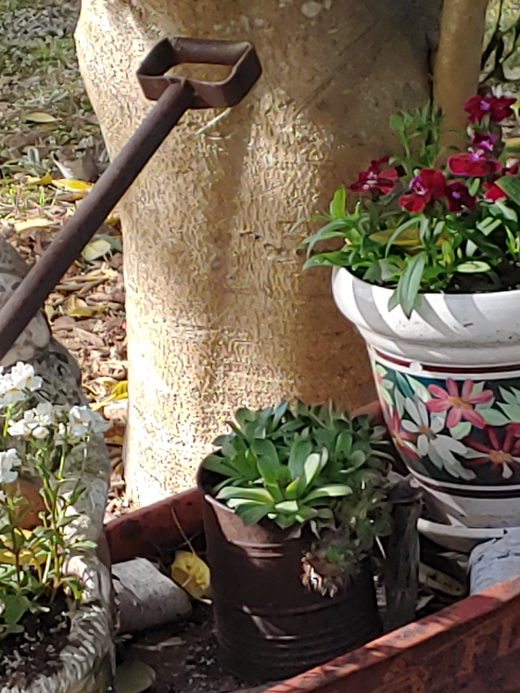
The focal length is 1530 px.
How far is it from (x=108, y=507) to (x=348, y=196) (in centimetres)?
91

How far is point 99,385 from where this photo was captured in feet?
11.7

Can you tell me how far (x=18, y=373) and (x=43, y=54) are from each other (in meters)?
3.43

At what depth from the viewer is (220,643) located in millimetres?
2303

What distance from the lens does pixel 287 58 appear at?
2.66 metres

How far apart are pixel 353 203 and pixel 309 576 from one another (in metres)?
0.83

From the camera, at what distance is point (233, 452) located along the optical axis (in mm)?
2232

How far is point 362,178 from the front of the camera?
2.44 meters

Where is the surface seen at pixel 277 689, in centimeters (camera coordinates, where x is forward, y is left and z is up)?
(191, -2, -43)

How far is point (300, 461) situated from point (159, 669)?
1.46 feet

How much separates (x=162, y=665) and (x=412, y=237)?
0.77 metres

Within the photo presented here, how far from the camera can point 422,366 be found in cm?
231

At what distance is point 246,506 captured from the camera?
2.14 meters

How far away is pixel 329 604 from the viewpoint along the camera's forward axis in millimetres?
2170

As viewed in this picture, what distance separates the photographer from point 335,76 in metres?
2.67

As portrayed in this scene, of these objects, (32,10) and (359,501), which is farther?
(32,10)

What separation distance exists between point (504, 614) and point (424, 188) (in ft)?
2.17

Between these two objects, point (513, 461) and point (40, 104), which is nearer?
point (513, 461)

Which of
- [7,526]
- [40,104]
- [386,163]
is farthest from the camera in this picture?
[40,104]

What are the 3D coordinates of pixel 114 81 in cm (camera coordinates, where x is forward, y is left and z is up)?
(282, 27, 49)

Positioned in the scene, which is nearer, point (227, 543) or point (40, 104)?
point (227, 543)

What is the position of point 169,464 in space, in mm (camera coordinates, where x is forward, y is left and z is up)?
(3081, 184, -239)

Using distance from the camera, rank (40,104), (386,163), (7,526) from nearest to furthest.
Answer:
1. (7,526)
2. (386,163)
3. (40,104)
